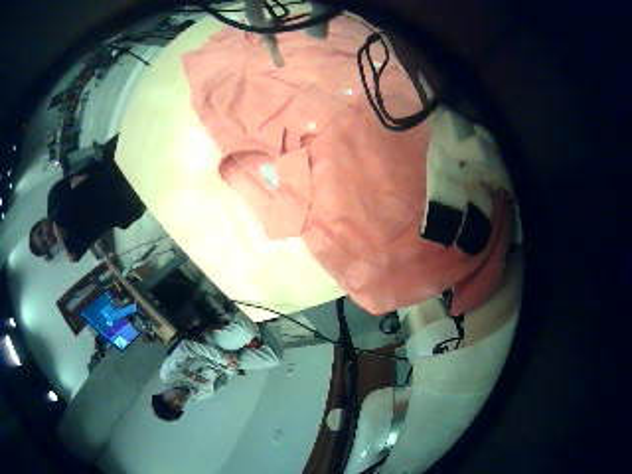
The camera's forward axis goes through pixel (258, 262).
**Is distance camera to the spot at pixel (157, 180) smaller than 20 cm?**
Nope

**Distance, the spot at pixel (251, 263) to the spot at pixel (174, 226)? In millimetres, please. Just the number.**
237

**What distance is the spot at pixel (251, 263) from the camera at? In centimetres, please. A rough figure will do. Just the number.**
33

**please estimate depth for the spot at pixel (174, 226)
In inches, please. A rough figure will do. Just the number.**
14

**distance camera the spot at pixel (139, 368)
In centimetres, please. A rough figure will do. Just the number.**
138

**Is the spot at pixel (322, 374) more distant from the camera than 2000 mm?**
Nope

